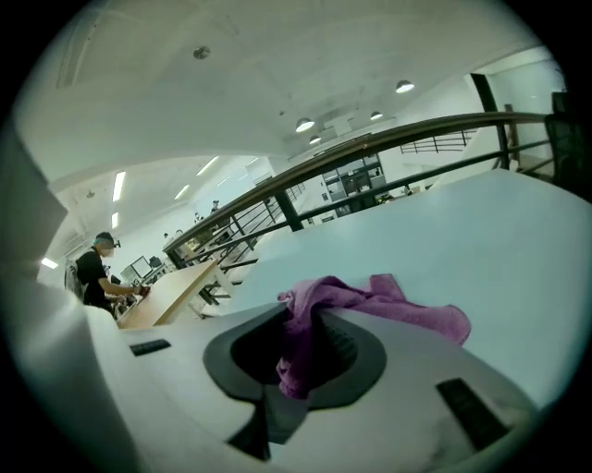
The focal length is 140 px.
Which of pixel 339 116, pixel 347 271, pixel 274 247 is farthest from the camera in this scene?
pixel 339 116

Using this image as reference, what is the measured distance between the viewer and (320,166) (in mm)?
583

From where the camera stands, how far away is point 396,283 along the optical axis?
0.695ft

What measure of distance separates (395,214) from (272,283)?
0.452 metres

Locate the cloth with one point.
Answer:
(370, 306)

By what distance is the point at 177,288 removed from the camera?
0.683 meters

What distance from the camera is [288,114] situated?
3306 millimetres

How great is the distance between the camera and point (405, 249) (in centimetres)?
26.9

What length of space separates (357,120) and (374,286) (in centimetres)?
666.3

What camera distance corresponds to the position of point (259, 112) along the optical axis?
2744 mm

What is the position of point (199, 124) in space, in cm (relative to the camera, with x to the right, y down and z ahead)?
(-168.8, -189.2, 173.8)

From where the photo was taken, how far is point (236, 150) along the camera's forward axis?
2.686m

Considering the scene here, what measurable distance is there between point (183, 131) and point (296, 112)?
3.259 metres

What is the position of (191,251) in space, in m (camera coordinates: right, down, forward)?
(-1.256, 0.216, 1.429)

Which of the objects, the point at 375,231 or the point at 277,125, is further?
the point at 277,125

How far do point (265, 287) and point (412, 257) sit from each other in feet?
1.217

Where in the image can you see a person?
(97, 272)

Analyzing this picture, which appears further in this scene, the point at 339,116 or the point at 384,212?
the point at 339,116

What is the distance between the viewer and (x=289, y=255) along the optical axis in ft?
1.596
